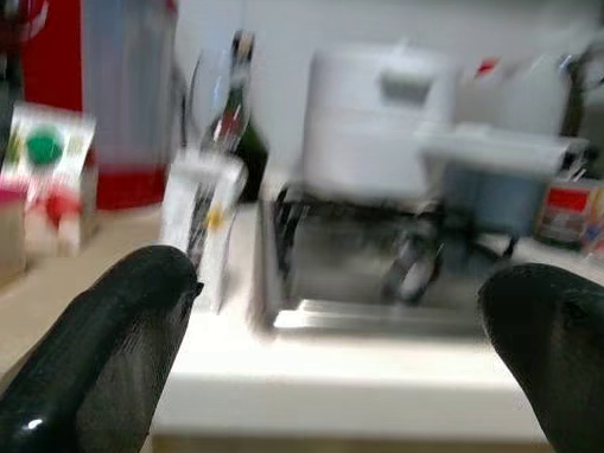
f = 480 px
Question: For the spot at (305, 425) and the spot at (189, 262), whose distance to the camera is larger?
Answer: Farther: the spot at (305, 425)

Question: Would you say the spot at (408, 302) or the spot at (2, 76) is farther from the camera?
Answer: The spot at (2, 76) is the more distant one.

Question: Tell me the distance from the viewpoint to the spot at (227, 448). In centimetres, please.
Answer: Somewhere near 27.0 cm.

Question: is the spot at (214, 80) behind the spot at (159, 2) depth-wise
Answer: yes

